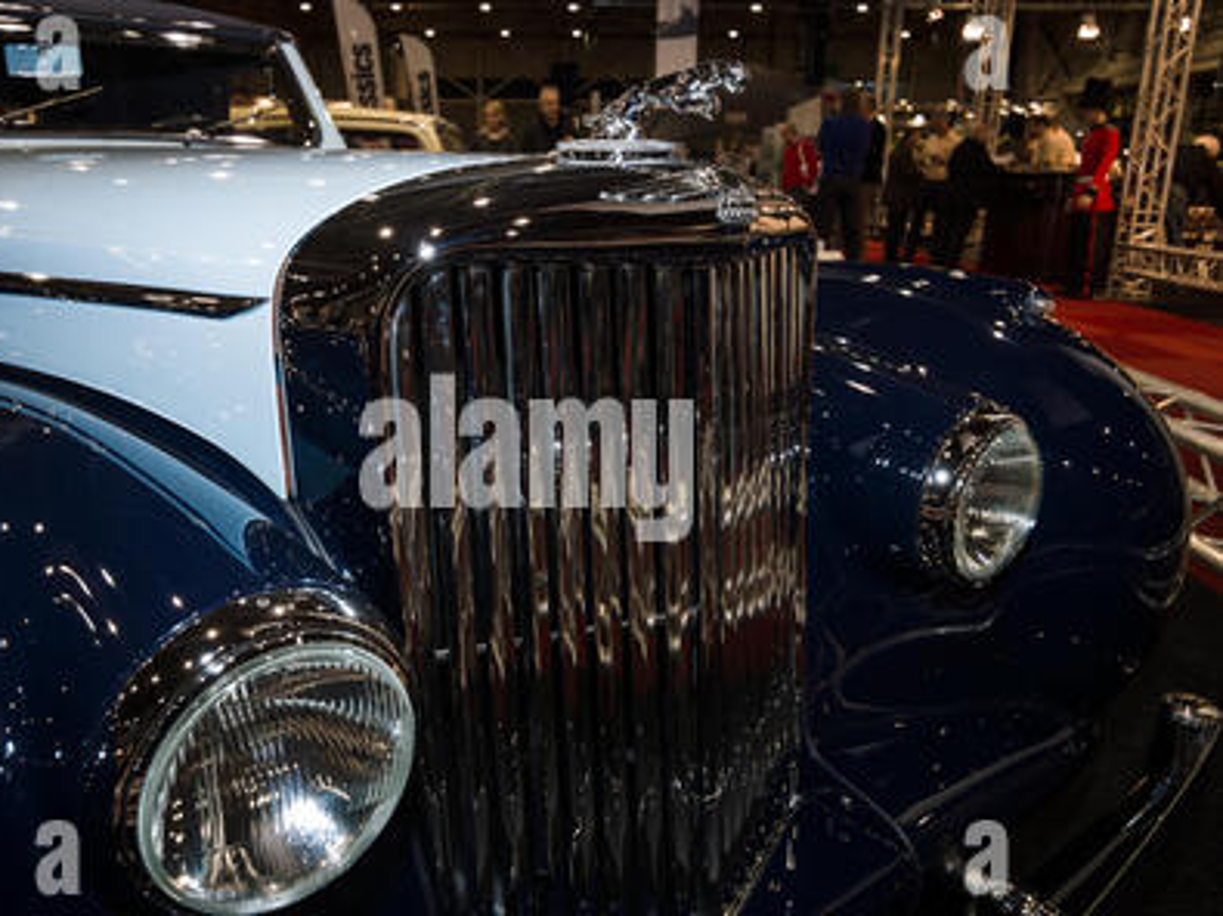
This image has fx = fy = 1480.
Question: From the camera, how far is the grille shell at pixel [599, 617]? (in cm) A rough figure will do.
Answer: Roughly 118 centimetres.

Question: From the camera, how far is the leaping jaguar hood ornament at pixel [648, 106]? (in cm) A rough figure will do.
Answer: Roughly 140 centimetres.

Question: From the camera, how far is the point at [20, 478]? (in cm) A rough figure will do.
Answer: Roughly 104 centimetres.

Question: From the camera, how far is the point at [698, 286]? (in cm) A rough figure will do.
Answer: Roughly 118 centimetres.

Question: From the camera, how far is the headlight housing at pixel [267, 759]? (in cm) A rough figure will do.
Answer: Roughly 98 centimetres.

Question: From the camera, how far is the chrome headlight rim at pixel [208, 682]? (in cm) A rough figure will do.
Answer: Roughly 94 centimetres.

